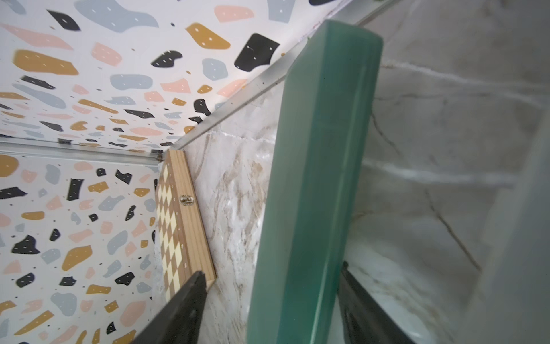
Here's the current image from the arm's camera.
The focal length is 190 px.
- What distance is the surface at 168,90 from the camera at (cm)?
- 27.3 centimetres.
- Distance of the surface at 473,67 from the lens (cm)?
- 8.5 centimetres.
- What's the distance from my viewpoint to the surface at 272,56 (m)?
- 0.215 metres.
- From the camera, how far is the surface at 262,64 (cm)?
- 22.6 centimetres.
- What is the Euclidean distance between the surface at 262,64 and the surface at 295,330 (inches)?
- 9.1 inches.
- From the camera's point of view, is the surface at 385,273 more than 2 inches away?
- Yep.
